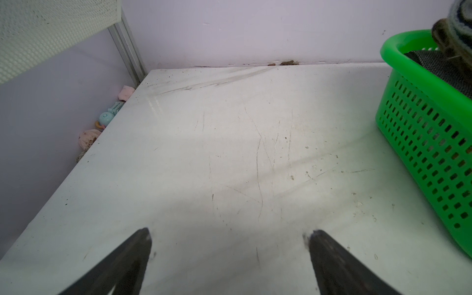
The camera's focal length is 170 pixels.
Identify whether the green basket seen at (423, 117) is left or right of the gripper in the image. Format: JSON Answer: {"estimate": "right"}
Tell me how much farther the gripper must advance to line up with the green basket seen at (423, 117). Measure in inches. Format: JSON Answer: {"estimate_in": 3.7}
